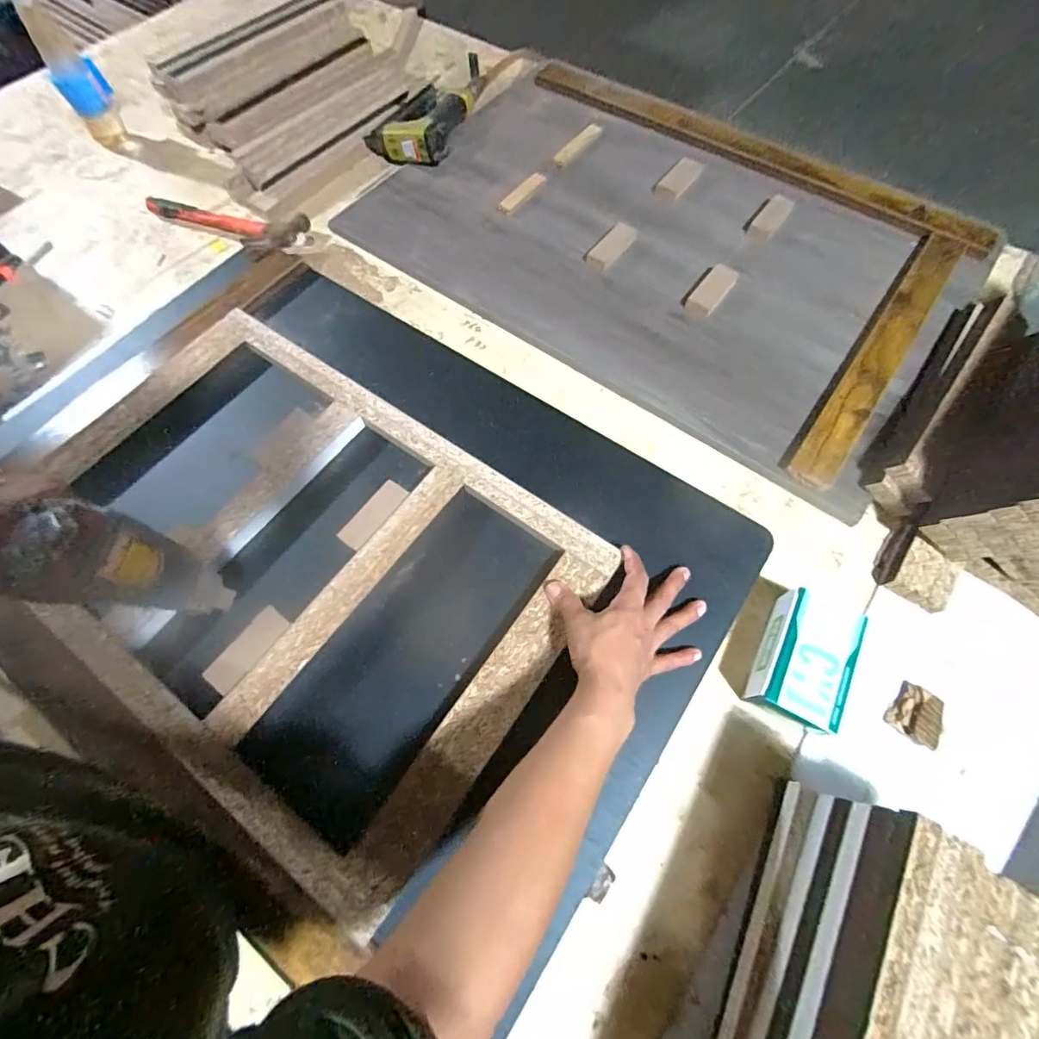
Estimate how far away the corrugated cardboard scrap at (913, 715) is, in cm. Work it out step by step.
Endpoints: (885, 711), (939, 742)
Actual size ~ 5.6 cm
Apparent size = sqrt((939 - 885)**2 + (742 - 711)**2) = 62 px
Focal length ~ 490 px
Depth = focal length * actual size / apparent size = 490 * 5.6 / 62 = 44.3 cm
